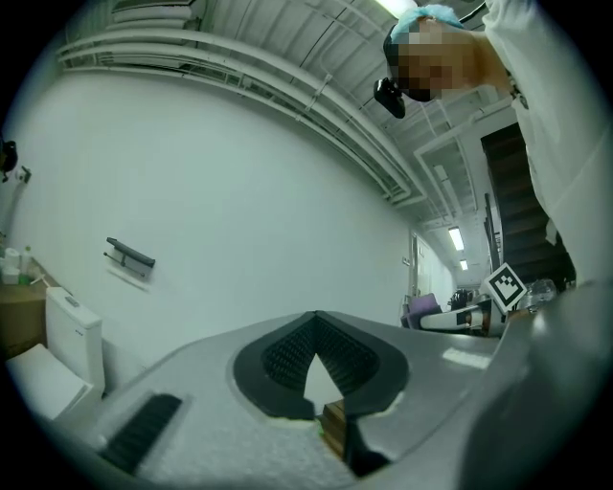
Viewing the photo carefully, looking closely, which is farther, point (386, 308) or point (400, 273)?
point (400, 273)

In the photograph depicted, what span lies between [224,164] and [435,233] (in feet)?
13.584

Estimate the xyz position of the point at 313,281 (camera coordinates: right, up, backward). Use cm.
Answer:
(1.8, -30.4, -105.0)

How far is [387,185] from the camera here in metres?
1.844

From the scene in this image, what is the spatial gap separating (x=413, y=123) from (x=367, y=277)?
5.931ft

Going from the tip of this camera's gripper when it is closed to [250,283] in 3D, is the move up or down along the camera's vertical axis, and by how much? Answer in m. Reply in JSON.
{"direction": "down", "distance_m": 0.205}

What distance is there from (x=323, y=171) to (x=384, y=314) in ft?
5.527

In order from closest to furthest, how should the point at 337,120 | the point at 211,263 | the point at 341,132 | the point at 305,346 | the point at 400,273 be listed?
the point at 305,346 → the point at 211,263 → the point at 337,120 → the point at 341,132 → the point at 400,273

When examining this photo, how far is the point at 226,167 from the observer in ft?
2.849

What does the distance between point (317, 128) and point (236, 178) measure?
98.6cm

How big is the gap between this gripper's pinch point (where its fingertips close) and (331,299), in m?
1.086

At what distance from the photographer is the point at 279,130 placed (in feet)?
3.930

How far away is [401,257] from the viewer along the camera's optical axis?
189.0cm

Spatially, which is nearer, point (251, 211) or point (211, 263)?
point (211, 263)

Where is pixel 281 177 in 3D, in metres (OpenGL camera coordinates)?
(-0.242, 0.510, -1.096)

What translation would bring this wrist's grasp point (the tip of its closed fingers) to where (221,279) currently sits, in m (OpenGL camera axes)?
(-0.516, -0.169, -0.623)

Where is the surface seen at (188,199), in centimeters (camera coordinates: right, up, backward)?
(-74.2, 25.1, -70.4)

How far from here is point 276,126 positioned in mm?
1193

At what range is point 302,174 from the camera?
121.9 centimetres

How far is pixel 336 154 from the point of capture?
158.3 centimetres

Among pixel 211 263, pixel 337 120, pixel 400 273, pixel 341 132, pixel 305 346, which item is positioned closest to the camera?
pixel 305 346

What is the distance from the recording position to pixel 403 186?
67.88 inches

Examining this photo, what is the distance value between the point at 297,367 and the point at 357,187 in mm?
1815

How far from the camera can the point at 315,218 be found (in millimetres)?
1188

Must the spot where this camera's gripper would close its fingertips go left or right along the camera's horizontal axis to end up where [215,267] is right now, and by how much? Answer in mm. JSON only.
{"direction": "left", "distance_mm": 553}

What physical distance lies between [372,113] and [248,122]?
1293 mm

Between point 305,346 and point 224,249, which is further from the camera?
point 224,249
